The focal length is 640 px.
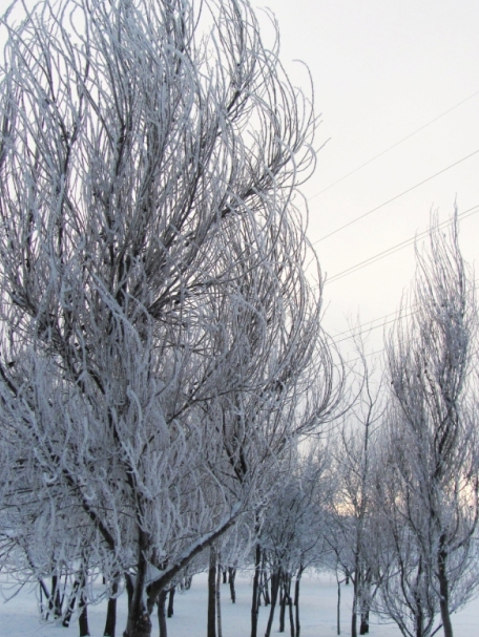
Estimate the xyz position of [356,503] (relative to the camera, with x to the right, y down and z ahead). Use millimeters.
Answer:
(3700, 5839, 20077)

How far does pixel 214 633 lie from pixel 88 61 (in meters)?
19.7

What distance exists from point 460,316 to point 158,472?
701 centimetres

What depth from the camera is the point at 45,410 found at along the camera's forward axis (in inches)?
155

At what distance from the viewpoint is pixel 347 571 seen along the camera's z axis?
22.0 metres

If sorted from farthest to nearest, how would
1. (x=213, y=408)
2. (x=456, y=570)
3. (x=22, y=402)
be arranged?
(x=456, y=570) → (x=213, y=408) → (x=22, y=402)

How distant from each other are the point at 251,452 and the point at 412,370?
5934 mm

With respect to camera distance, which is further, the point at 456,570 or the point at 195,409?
the point at 456,570

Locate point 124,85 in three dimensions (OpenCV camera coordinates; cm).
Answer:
(-78, -157, 428)

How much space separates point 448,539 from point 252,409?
21.3ft

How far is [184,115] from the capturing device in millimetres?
4212

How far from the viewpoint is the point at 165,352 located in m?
4.64

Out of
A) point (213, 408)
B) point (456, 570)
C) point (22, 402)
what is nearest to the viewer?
point (22, 402)

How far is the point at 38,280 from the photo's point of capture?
4087 mm

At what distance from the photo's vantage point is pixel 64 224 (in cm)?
413

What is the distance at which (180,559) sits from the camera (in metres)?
4.79

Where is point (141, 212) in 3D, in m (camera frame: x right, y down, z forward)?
(-0.65, -0.70, 4.21)

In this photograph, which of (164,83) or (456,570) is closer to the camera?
(164,83)

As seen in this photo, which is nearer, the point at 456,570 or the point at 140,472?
the point at 140,472

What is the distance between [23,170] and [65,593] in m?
3.26

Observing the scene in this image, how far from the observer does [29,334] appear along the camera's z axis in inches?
163

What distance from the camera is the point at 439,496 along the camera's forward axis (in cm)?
963

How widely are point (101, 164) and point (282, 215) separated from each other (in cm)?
136
